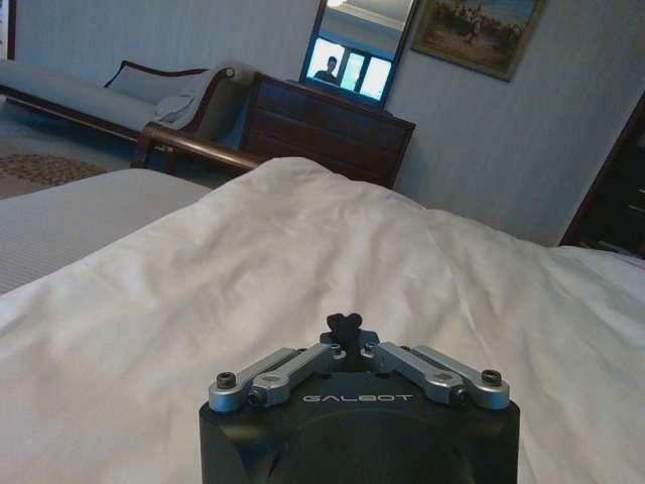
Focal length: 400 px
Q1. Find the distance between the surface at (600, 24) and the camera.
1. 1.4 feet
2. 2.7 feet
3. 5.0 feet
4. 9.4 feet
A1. 4

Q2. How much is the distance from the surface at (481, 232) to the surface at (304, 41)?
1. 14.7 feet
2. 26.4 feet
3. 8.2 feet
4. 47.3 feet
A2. 3

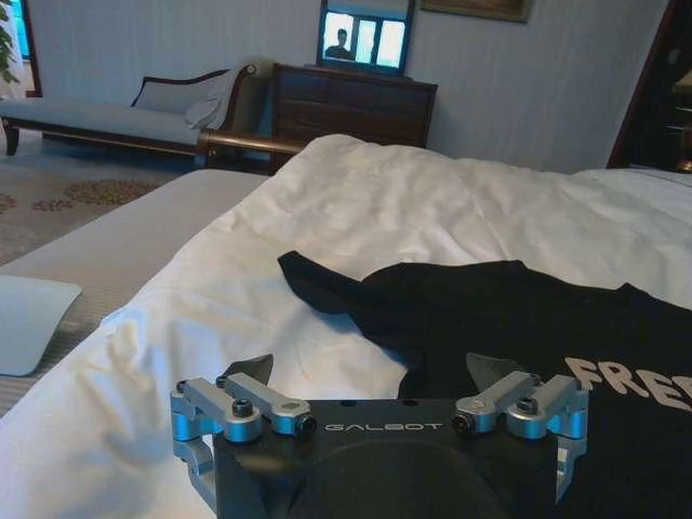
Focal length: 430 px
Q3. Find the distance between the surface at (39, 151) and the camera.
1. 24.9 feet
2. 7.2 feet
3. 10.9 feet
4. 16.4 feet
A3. 3

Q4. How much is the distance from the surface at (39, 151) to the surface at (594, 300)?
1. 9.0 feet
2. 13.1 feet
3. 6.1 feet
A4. 2

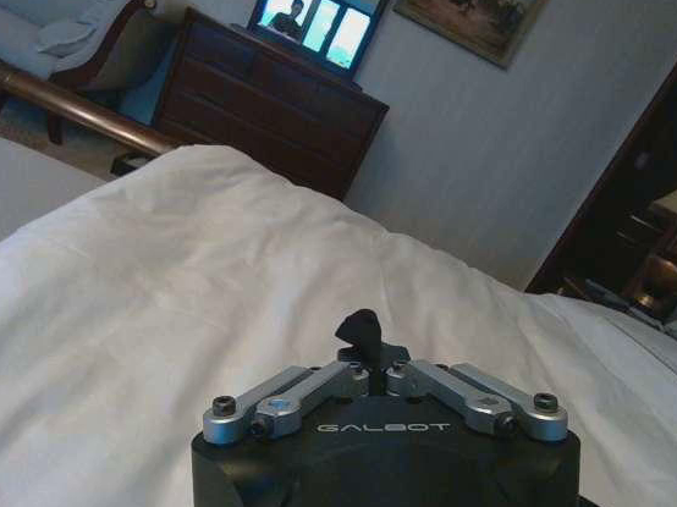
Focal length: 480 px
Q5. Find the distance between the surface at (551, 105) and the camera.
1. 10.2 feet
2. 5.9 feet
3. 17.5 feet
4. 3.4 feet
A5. 1

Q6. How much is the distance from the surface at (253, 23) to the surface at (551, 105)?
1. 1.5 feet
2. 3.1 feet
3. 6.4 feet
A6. 3

